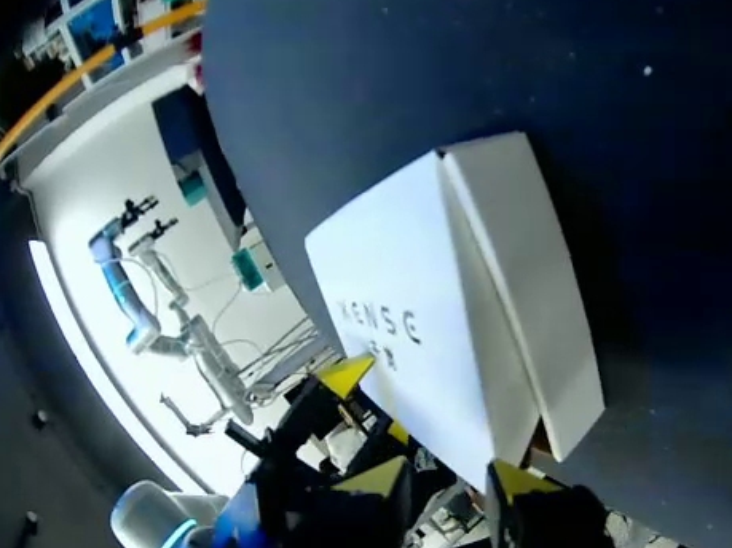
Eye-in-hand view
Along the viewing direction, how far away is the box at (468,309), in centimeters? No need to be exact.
around 10 centimeters
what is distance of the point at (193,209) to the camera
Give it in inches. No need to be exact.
around 108 inches
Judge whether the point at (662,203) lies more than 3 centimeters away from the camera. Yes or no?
yes
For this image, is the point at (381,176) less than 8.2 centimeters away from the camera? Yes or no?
no
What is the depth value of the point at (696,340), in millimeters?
around 73 millimeters
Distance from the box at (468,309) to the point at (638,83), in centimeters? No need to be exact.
around 9 centimeters
